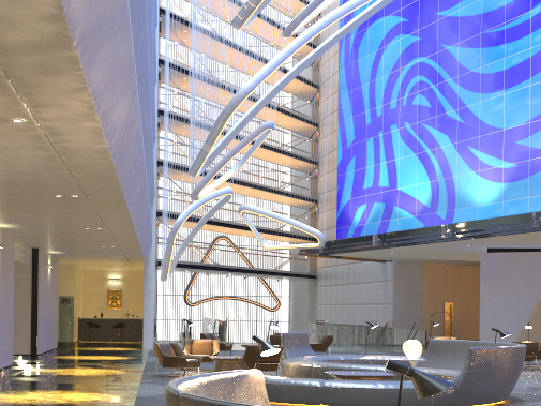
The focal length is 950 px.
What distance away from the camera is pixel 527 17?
3458cm

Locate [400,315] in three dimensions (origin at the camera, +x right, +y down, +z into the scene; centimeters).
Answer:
(685, 599, 5091)

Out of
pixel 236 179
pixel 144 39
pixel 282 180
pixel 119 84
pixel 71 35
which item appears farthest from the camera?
pixel 282 180

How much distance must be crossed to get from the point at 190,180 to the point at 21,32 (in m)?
47.5

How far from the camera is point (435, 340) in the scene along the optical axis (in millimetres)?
19460

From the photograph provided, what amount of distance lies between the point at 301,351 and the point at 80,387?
23.2 feet

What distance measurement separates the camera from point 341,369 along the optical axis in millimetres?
19648

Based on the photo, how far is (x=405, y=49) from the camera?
137 ft

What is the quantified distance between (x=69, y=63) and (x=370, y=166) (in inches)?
1448

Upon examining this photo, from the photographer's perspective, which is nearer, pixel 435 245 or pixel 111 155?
pixel 111 155

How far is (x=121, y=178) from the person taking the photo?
47.7ft

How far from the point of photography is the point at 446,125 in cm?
3857

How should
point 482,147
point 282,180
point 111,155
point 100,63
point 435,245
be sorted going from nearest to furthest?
point 100,63 → point 111,155 → point 482,147 → point 435,245 → point 282,180

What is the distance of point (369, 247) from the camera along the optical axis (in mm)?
41894

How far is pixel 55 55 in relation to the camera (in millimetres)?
7305

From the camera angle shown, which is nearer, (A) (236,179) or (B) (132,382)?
(B) (132,382)

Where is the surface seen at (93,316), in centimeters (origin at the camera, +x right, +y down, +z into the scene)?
(-876, 560, 4638)

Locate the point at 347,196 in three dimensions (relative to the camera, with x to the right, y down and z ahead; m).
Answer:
(3.59, -0.26, 45.58)

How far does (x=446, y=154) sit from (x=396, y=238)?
374cm

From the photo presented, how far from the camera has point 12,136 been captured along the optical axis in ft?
35.0

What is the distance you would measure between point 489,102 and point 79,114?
93.8ft

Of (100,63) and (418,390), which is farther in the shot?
(100,63)

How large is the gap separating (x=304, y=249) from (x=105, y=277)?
9949 mm
